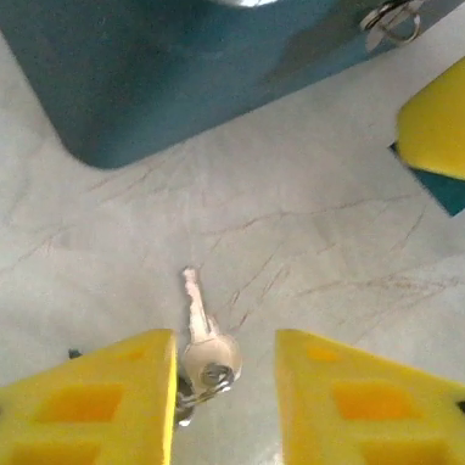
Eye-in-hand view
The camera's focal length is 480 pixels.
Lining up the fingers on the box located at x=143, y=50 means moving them one centimetre left and six centimetres up.
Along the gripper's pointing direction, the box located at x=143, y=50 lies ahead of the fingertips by one centimetre.
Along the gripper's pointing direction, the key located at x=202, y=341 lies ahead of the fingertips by two centimetres.
